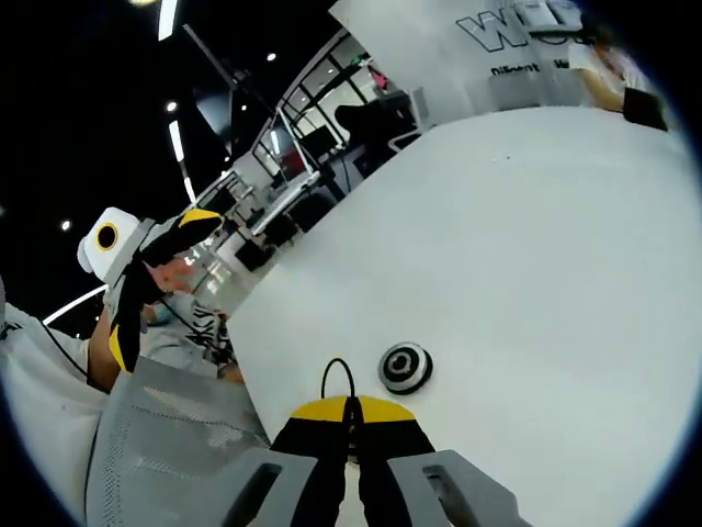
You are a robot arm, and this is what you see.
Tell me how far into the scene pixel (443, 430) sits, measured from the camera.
131 mm.

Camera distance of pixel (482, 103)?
1501 mm.

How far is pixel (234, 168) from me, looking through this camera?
4031 mm.

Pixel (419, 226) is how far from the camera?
338 mm.

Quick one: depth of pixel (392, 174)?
629 mm.

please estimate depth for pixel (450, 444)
121 mm.

